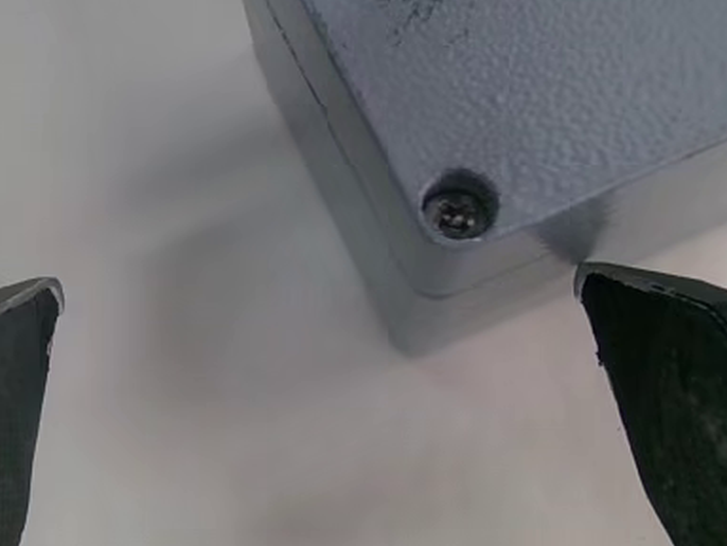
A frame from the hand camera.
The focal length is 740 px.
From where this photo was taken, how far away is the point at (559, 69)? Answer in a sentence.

The camera is separated from the point at (559, 69) by 8.6cm.

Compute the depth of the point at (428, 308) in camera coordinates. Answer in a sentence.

In this image, the depth of the point at (428, 308) is roughly 10.5cm.

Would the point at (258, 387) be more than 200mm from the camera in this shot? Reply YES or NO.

NO

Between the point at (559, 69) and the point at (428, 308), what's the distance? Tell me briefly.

Straight-line distance, the point at (559, 69) to the point at (428, 308): 3.6cm.

